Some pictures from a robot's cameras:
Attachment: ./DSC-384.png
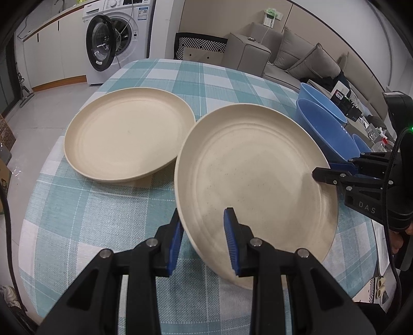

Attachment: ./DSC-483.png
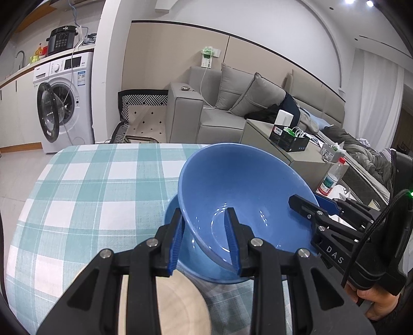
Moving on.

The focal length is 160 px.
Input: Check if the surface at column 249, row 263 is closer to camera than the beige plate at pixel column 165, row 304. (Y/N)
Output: Y
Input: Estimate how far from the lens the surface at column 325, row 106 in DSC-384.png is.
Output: About 36.1cm
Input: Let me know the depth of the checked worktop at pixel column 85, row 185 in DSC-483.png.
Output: About 31.1cm
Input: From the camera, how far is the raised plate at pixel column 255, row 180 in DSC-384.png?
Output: About 16.4cm
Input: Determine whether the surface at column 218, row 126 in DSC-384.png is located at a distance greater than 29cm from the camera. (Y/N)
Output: N
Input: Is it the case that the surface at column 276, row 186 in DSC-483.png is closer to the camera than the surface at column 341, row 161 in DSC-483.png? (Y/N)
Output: Y
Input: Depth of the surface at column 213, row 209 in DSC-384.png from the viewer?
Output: About 14.2cm
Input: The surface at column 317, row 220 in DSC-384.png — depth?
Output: About 14.9cm
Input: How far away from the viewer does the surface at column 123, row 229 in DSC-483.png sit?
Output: About 25.8cm
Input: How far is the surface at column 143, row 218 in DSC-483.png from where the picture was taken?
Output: About 29.0cm
